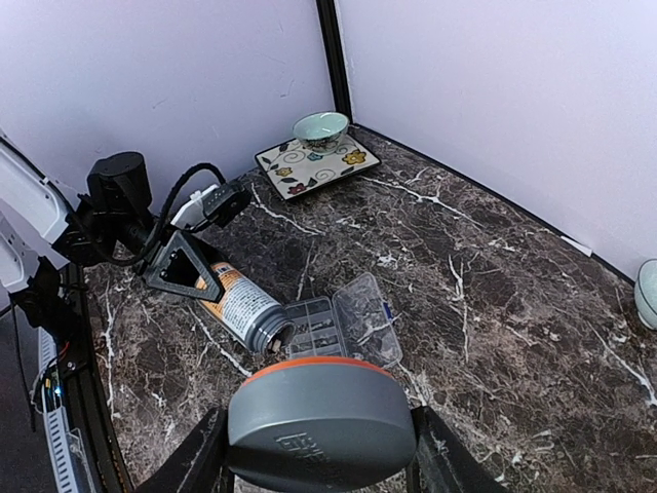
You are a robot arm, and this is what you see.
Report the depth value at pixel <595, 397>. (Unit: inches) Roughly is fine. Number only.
12
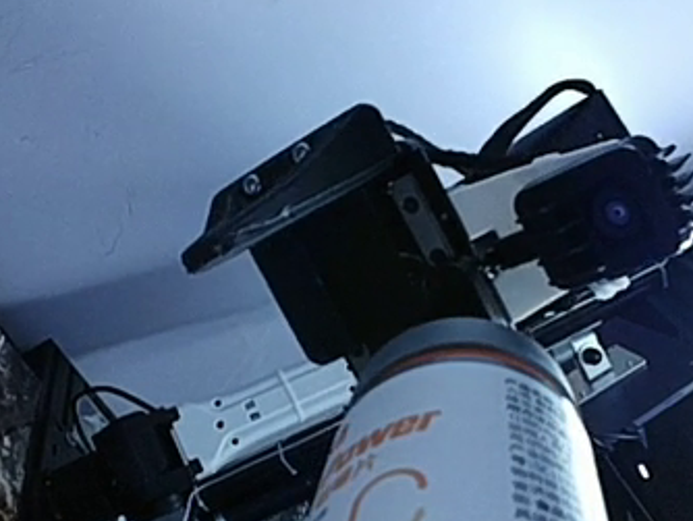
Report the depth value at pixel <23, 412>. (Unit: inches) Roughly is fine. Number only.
25
